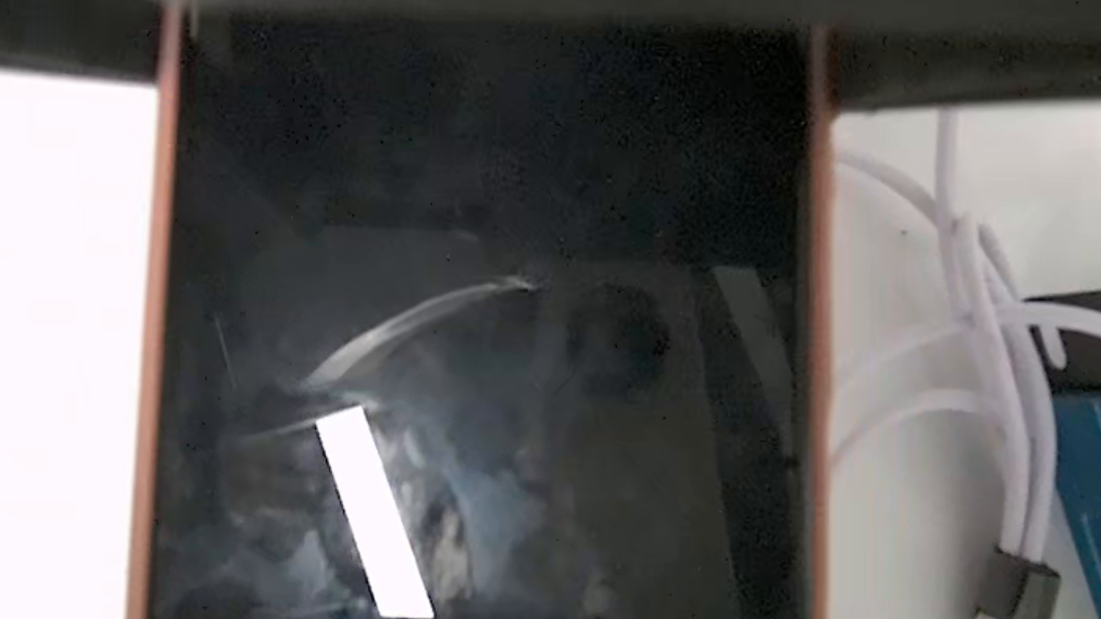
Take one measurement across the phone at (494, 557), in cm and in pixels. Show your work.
Real size ≈ 6.7 cm
Opposite edges: (135, 547), (818, 567)
Size in the image = √((818 − 135)² + (567 − 547)²) = 683 px
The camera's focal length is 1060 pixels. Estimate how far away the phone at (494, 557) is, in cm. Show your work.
Depth = focal length × real size ÷ size in the image = 1060 × 6.7 ÷ 683 = 10.4 cm
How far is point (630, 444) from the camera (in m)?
0.10
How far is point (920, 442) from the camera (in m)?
0.23
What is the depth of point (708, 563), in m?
0.10
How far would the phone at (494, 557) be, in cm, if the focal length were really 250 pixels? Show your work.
Depth = focal length × real size ÷ size in the image = 250 × 6.7 ÷ 683 = 2.5 cm
